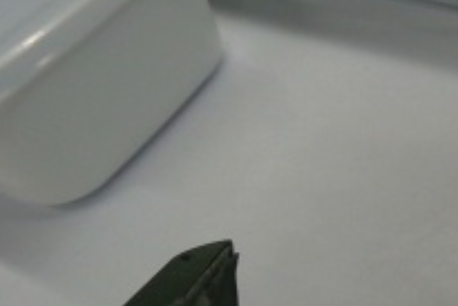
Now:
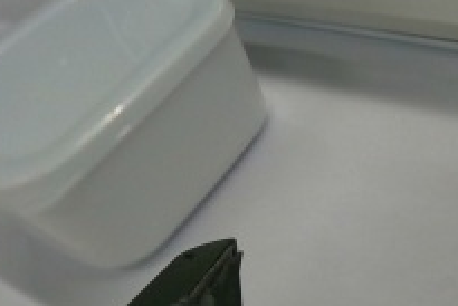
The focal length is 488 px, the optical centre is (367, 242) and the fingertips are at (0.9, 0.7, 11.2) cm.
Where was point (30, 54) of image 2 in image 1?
out of view
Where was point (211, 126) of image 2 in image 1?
[159, 58]
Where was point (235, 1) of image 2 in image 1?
out of view
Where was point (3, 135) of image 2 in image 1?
out of view
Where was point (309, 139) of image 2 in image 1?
[268, 83]
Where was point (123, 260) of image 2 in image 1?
[57, 199]
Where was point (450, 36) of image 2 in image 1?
out of view
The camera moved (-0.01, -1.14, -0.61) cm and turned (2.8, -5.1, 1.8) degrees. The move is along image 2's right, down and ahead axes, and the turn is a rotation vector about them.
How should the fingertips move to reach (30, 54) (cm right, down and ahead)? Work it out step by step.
Match in image 1: out of view, so can't triangulate
Depth ≈ 20.8 cm
Right of the camera ≈ -14.6 cm
Down from the camera ≈ -8.1 cm
Offset = (right, down, depth) - fingertips = (-14.6, -8.1, 20.8) - (0.9, 0.7, 11.2) = (-15.5, -8.8, 9.6) cm
Is that point where the fingertips would close? no
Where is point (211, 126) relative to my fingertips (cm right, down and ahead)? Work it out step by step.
Match in image 1: (159, 58)
Lens distortion: small
Without the rotation = (159, 58) rotated by (-2.8, 5.1, -1.8) degrees = (207, 96)
Disparity in y = 96 - 126 = -30 px
Pixels from centre = 96 - 242 = -146 px
Depth = (focal length × move down - pixels from centre × move ahead) / disparity = (488 × (-1.14) - (-146) × (-0.61)) / (-30) = (-556.32 - 89.06) / (-30) = -645.38 / (-30) = 21.5 cm
Right of the camera = (x - centre x) × depth / focal length = (211 - 367) × 21.5 / 488 = -6.9 cm
Down from the camera = (y - centre y) × depth / focal length = (126 - 242) × 21.5 / 488 = -5.1 cm
Offset = (right, down, depth) - fingertips = (-6.9, -5.1, 21.5) - (0.9, 0.7, 11.2) = (-7.8, -5.8, 10.3) cm
Is that point where the fingertips would close? no
